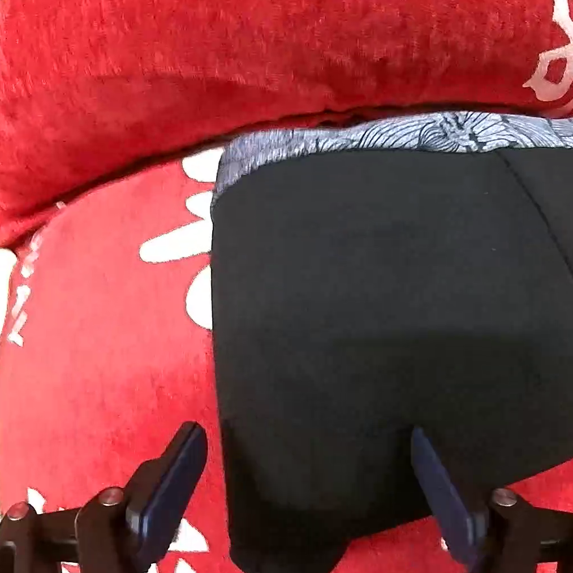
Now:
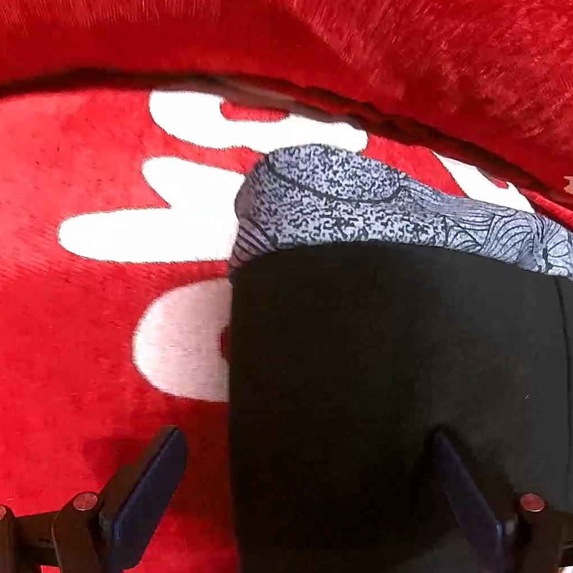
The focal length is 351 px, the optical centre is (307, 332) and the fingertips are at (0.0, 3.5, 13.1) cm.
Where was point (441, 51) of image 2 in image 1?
[320, 49]
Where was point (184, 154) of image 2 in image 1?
[209, 187]
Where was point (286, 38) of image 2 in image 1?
[229, 95]
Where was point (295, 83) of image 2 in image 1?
[269, 120]
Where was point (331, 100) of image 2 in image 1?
[299, 120]
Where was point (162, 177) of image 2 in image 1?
[197, 205]
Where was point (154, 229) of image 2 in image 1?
[195, 234]
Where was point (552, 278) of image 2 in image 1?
[492, 153]
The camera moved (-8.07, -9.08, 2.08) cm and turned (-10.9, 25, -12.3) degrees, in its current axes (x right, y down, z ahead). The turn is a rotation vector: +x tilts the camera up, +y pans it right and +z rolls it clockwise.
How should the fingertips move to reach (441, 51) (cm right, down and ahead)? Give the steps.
Same point in image 1: (320, 49)
Lens distortion: too large to triangulate
Depth ~ 11.7 cm
Right of the camera ~ 6.3 cm
Down from the camera ~ -13.3 cm
From the fingertips = (right, down, depth) - fingertips = (6.3, -13.3, 11.7) - (0.0, 3.5, 13.1) = (6.3, -16.8, -1.4) cm
Between the fingers? no
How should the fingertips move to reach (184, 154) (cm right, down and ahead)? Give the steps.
Same point in image 1: (209, 187)
Lens distortion: large, but it has little effect on this depth
Without the rotation = (209, 187) rotated by (10.9, -25, 12.3) degrees = (39, 1)
Shift in y = 1 - 154 = -153 px
Pixels from centre = 1 - 332 = -331 px
Depth = (focal length * move down - pixels from centre * move ahead) / shift = (351 * (-9.08) - (-331) * 2.08) / (-153) = (-3187.08 - (-688.48)) / (-153) = -2498.6 / (-153) = 16.3 cm
Right of the camera ~ -6.6 cm
Down from the camera ~ -9.6 cm
From the fingertips = (right, down, depth) - fingertips = (-6.6, -9.6, 16.3) - (0.0, 3.5, 13.1) = (-6.6, -13.1, 3.2) cm
Between the fingers? no
